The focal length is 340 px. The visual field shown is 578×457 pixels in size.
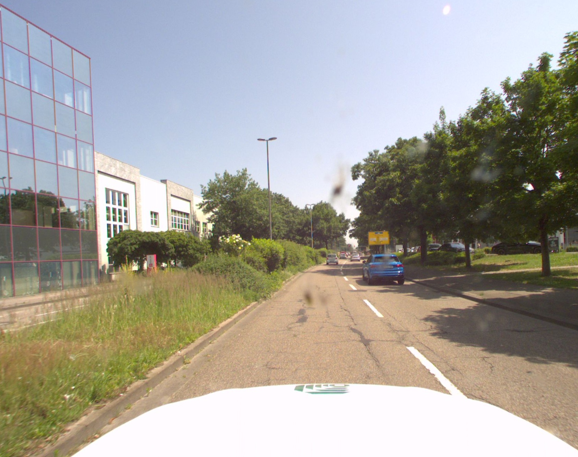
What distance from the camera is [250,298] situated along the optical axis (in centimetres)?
1031

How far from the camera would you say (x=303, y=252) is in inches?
1304

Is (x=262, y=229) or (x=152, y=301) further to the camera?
(x=262, y=229)

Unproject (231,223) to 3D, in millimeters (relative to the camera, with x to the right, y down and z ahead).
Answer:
(-9765, -671, 60234)

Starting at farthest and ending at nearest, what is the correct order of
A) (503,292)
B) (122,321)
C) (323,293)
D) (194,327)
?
(323,293), (503,292), (194,327), (122,321)

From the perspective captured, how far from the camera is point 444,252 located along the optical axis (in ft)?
106

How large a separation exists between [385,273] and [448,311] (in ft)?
23.6

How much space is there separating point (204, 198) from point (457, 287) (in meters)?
47.1

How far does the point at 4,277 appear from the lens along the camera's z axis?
22238 mm

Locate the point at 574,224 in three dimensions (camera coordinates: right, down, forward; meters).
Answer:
(10.27, -0.16, 11.37)

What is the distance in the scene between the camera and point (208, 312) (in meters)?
7.46

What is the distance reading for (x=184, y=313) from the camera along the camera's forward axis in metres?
6.79

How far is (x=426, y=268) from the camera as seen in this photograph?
2514 centimetres

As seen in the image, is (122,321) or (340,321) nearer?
(122,321)

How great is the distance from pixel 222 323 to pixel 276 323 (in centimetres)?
119

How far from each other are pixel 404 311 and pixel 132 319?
20.8ft

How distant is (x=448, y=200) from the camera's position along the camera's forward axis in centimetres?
1667

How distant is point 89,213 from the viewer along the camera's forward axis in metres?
28.2

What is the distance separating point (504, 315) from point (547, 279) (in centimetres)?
699

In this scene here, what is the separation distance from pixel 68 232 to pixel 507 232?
30796mm

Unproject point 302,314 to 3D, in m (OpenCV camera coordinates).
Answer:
(0.36, 2.20, 8.64)

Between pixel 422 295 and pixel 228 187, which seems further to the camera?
pixel 228 187

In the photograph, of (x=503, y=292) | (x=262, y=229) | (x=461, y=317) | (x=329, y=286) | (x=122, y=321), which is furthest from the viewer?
(x=262, y=229)
